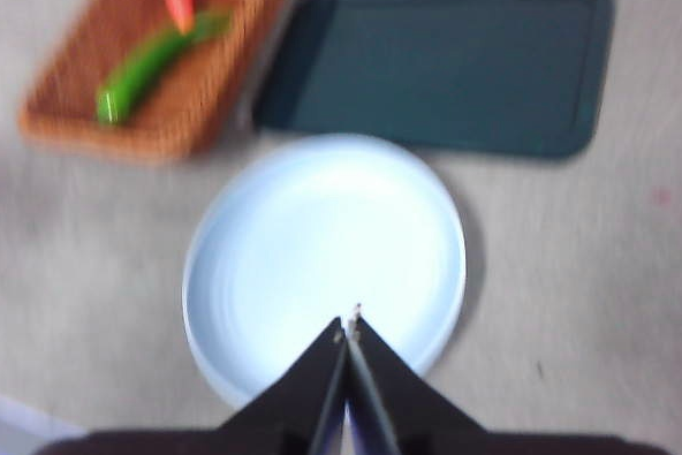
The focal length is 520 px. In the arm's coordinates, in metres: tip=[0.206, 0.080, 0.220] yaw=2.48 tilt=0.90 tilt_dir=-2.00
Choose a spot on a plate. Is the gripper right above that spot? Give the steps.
Plate: pixel (271, 302)
Where the gripper would land: (447, 450)
Gap right in the picture ≈ -0.117 m
Gap up in the picture ≈ 0.100 m
Picture right, in the arm's axes = (cos(yaw), sin(yaw)) = (cos(2.48), sin(2.48)) = (-0.789, 0.614)
Picture up, in the arm's axes = (-sin(yaw), cos(yaw)) = (-0.614, -0.789)
Move = gap right × picture right + gap up × picture up = -0.117 × (-0.789, 0.614) + 0.100 × (-0.614, -0.789) = (0.031, -0.151) m
Goal = tip + move = (0.206, 0.080) + (0.031, -0.151) = (0.237, -0.071) m
Distance to move = √(0.031² + (-0.151)²) = 0.154 m
Lined up (within 0.02 m)? 0.154 ≥ 0.02, so no
